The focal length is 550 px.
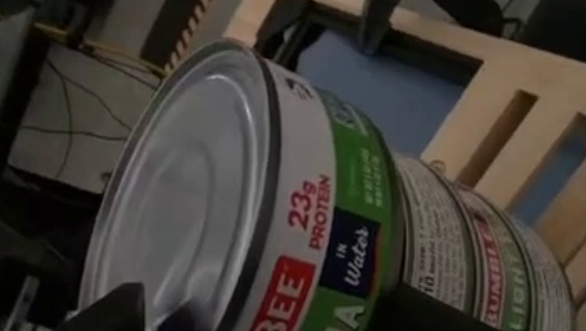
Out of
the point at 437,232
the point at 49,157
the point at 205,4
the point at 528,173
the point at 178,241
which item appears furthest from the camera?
the point at 205,4

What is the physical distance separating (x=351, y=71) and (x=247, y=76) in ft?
1.400

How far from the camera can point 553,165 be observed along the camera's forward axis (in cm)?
20.2

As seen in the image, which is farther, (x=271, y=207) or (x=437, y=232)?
(x=437, y=232)

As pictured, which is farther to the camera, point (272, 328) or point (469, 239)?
point (469, 239)

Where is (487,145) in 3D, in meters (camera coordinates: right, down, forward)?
(0.073, -0.007, 0.222)

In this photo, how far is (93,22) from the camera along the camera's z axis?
3.474 m

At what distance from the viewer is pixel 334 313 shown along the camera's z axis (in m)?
0.099

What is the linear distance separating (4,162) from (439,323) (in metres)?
1.135

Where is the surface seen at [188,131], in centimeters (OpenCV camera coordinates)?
(-2.4, -0.8, 12.4)

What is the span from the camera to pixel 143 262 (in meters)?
0.122

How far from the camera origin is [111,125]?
51.41 inches

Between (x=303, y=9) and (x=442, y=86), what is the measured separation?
19.9cm

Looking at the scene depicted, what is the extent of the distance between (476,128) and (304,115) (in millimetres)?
138

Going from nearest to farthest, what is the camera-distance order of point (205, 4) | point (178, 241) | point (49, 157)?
point (178, 241)
point (49, 157)
point (205, 4)

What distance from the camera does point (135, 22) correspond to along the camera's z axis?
308.8cm

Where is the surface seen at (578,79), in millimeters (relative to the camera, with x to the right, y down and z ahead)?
(95, -29, 204)

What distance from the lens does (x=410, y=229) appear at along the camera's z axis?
127 millimetres

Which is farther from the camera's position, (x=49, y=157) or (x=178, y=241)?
(x=49, y=157)

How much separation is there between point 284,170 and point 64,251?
20.86 inches

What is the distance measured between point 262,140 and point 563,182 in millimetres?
141

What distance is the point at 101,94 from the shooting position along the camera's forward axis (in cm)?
129.3

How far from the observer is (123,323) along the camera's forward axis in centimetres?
7.9
